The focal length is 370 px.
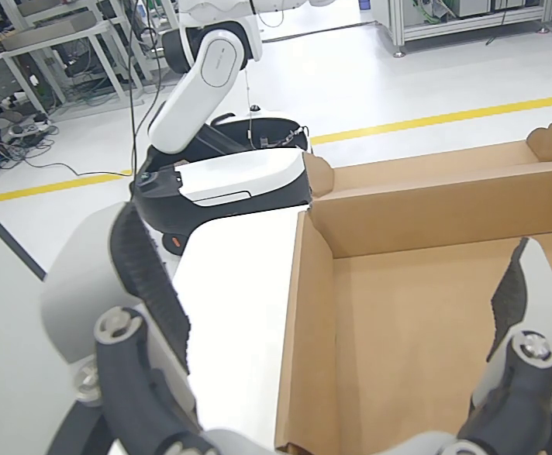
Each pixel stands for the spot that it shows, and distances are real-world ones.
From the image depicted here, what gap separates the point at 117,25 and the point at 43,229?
2.437m

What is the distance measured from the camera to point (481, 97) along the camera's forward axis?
2.036 metres

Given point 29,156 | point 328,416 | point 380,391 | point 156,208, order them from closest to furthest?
point 328,416
point 380,391
point 156,208
point 29,156

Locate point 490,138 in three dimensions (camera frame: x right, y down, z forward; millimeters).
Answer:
(1077, -451, 1726)

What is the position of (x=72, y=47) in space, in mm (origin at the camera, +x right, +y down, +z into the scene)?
(-2045, -1809, 3885)

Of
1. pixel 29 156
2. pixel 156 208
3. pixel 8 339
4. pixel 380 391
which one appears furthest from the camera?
pixel 29 156

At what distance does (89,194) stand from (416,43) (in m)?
2.703

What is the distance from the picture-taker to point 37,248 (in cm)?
201.3

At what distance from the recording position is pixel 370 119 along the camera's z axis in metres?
2.156

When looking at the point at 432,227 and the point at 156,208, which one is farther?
the point at 156,208

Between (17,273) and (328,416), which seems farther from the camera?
(17,273)

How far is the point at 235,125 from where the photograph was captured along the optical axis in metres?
1.644

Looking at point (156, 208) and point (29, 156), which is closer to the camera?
point (156, 208)

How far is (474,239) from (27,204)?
2697mm

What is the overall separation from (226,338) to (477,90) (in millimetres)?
2379

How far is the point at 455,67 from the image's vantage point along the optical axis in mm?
2428

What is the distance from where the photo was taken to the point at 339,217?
363mm

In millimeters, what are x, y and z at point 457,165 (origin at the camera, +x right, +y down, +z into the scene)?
(275, -95, 532)

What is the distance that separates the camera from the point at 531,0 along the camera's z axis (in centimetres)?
255.2

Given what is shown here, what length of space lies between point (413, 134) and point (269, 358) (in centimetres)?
186.7

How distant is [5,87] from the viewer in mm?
3756

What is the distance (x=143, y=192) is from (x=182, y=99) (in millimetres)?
367

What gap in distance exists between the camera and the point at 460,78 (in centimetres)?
227.5
